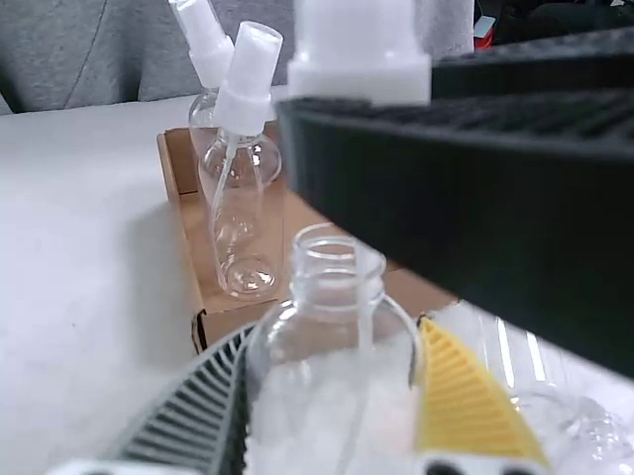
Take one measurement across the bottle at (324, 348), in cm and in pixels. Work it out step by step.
True size: about 3.9 cm
Edges: (246, 349), (419, 348)
Size in the image = sqrt((419 - 246)^2 + (349 - 348)^2) = 173 px
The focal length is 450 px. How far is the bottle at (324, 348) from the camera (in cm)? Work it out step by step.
Depth = focal length * true size / size in the image = 450 * 3.9 / 173 = 10.1 cm
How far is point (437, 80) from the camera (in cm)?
9.7
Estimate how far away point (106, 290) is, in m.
0.258
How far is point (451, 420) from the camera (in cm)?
8.5
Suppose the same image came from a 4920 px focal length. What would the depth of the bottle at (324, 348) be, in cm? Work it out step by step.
Depth = focal length * true size / size in the image = 4920 * 3.9 / 173 = 110.9 cm
